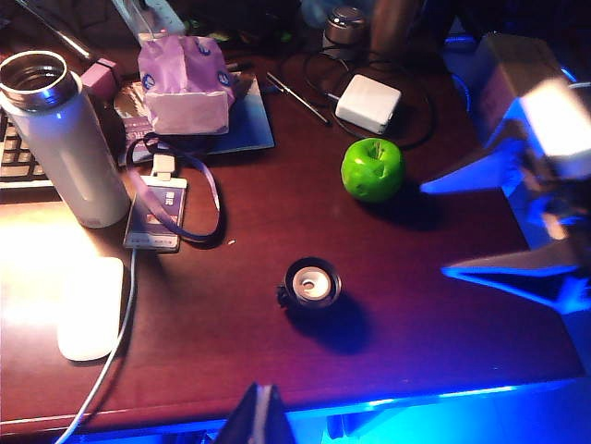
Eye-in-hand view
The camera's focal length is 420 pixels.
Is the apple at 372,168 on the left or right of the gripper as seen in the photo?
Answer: right
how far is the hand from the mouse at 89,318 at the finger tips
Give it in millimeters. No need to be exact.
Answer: roughly 403 mm
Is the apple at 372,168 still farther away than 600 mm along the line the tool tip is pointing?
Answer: no
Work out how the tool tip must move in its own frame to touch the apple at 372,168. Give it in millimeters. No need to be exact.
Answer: 88 mm to the right / 107 mm down / 407 mm forward
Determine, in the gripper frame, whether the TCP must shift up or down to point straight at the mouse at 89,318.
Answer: down
